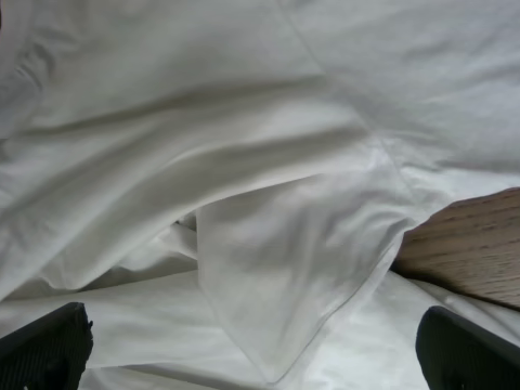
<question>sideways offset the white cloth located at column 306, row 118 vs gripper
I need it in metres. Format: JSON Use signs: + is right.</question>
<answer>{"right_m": 0.029}</answer>
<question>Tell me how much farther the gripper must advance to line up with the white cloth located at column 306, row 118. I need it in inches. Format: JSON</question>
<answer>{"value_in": 5.2}</answer>
